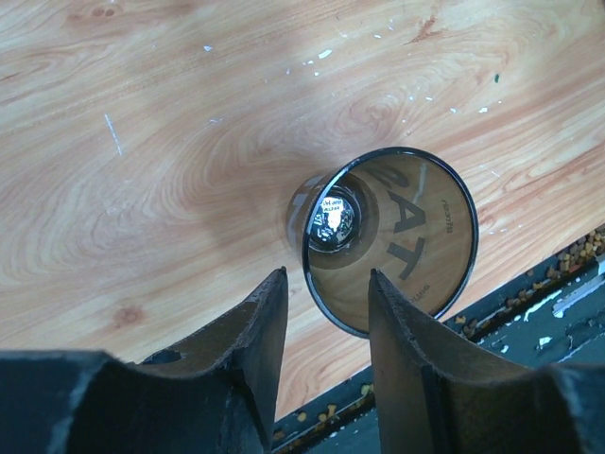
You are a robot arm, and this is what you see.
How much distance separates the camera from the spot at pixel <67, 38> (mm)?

219 millimetres

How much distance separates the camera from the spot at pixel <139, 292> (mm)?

248 millimetres

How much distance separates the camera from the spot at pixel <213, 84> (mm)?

240 millimetres

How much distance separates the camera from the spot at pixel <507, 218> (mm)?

311 millimetres

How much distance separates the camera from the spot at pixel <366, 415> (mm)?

305 millimetres

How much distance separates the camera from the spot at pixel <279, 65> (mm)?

248 millimetres

